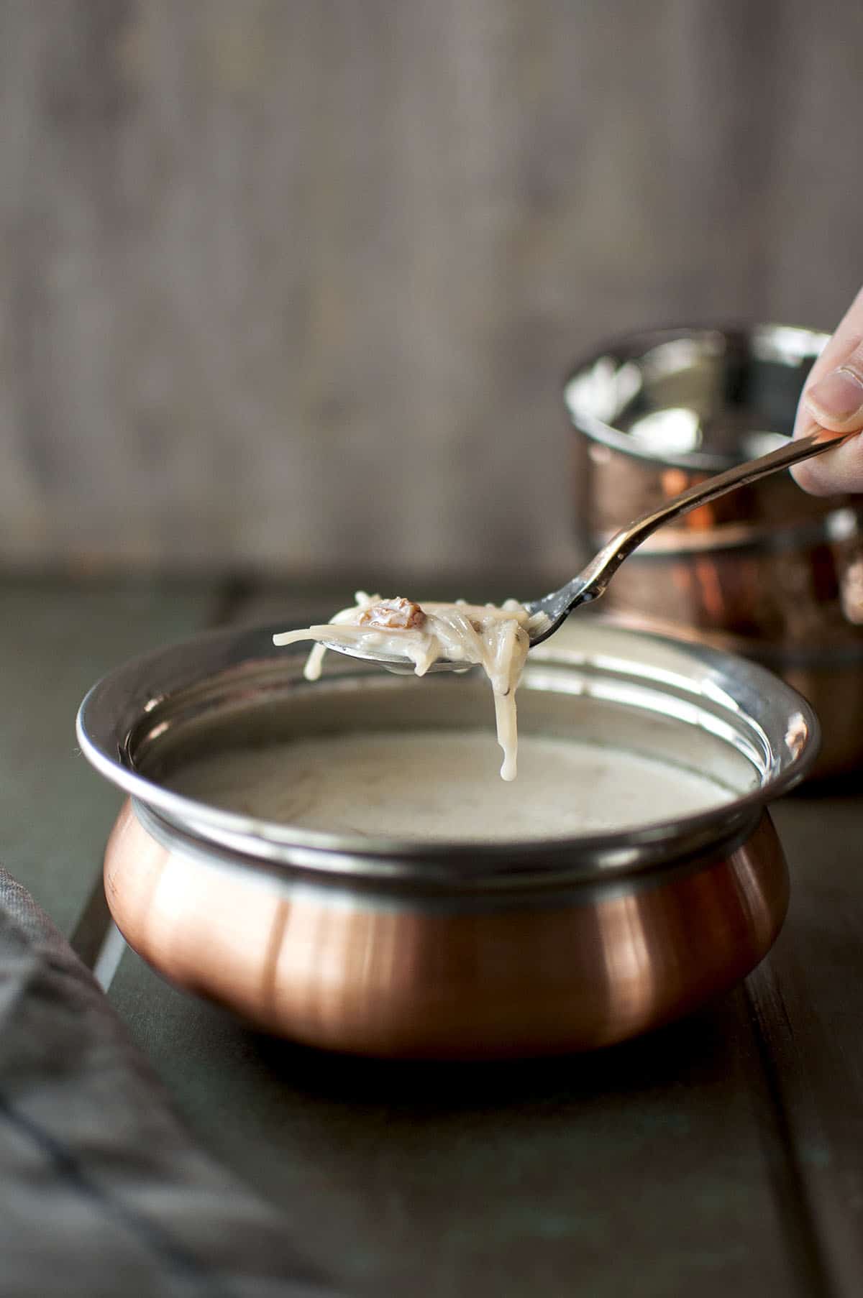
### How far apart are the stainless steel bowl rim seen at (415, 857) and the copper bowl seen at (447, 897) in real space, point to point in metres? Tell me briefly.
Somewhere around 0.015 m.

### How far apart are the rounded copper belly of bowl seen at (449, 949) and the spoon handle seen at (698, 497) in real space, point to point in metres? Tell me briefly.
Somewhere around 0.134 m.

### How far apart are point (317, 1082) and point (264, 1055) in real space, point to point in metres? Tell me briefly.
Somewhere around 0.016 m.

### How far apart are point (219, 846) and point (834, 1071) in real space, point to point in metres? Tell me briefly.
Somewhere around 0.144 m.

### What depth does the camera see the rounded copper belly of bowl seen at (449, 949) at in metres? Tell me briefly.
Somewhere near 0.428 m.

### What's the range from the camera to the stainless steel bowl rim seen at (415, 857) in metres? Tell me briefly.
Roughly 0.418 m from the viewpoint.

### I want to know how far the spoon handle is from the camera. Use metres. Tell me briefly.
About 0.504 m from the camera.

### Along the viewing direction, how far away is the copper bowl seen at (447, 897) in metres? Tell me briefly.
The depth is 0.429 m.

